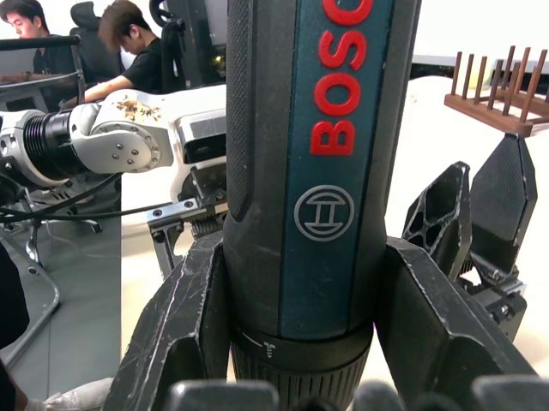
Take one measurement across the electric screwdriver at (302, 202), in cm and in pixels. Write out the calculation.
Actual size: about 3.2 cm
Opposite edges: (228, 200), (385, 205)
Size in the image = sqrt((385 - 228)^2 + (205 - 200)^2) = 157 px
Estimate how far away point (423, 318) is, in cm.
6.2
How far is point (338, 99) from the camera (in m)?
0.059
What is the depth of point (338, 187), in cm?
6.3
